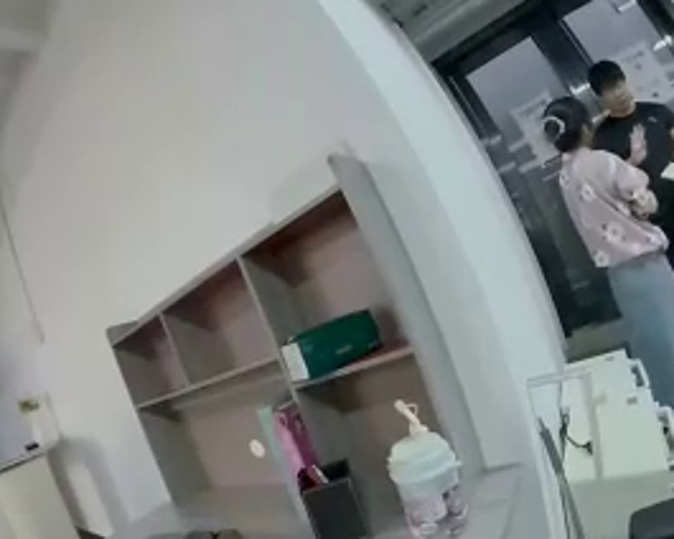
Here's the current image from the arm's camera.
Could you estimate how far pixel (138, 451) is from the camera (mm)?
~1247 mm

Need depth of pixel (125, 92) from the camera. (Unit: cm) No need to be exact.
~107 cm

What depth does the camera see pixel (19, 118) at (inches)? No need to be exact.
~60 in

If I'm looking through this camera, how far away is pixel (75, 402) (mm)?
~1509 mm

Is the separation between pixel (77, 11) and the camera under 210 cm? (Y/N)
Y

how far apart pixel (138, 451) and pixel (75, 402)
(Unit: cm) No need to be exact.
~58 cm

